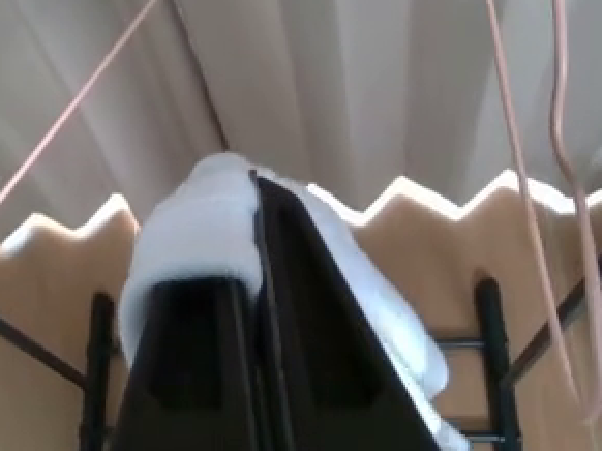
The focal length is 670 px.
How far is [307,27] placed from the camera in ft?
3.062

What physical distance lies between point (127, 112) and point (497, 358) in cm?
77.3

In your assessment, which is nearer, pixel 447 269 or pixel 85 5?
pixel 85 5

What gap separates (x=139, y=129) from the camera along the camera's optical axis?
1.111m

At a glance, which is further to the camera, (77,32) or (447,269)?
(447,269)

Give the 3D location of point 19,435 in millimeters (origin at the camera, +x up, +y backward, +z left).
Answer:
(-429, -1284, 570)

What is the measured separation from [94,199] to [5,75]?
1.343 feet

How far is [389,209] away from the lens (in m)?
1.415

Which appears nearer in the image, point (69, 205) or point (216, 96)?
point (216, 96)

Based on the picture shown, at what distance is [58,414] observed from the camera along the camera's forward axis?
1295 millimetres

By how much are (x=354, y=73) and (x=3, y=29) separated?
507 mm

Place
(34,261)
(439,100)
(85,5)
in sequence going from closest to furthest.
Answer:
(85,5)
(439,100)
(34,261)

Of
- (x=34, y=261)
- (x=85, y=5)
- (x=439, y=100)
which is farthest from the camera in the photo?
(x=34, y=261)

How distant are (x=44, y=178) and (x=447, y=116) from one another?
73.2 cm

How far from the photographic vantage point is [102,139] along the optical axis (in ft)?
3.560

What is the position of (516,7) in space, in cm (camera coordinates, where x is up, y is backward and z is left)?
(27.3, -88.9, -26.3)

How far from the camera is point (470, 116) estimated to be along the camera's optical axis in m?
1.109

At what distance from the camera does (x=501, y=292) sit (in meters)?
1.321

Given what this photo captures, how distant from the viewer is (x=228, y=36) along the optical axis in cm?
91.9

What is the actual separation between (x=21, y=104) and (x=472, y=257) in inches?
34.67

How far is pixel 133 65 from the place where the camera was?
3.178 feet

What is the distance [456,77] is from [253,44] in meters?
0.310

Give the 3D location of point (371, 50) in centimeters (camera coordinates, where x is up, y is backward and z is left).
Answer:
(24.9, -98.1, -9.6)
